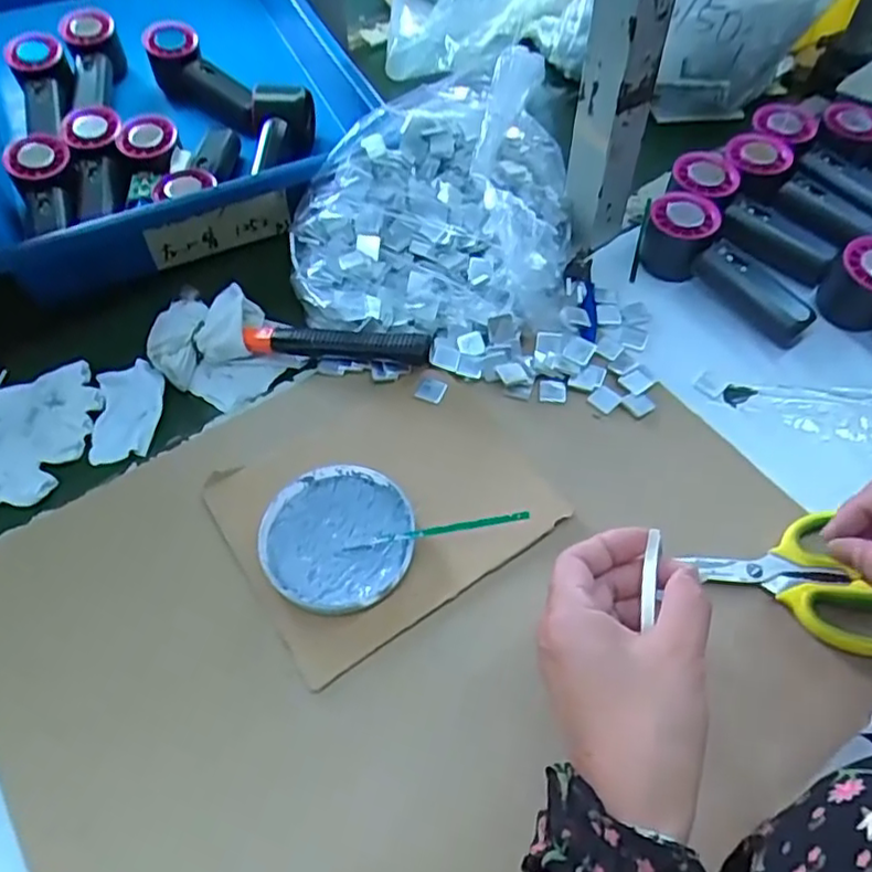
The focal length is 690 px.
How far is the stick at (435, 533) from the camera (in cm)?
44.5
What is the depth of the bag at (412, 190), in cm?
57.6
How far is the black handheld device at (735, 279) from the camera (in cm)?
56.5
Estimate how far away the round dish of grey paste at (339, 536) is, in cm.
45.7
